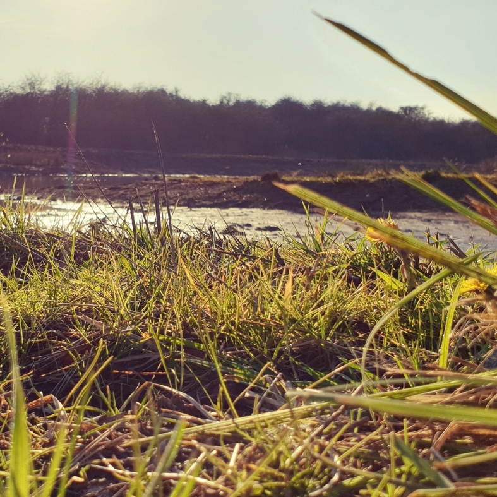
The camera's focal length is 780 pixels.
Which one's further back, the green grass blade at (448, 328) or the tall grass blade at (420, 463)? the green grass blade
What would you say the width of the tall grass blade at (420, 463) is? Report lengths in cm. 0.7 centimetres
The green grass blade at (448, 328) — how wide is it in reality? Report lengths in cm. 0.6 centimetres
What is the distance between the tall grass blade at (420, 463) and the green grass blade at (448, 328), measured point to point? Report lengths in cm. 13.9 centimetres
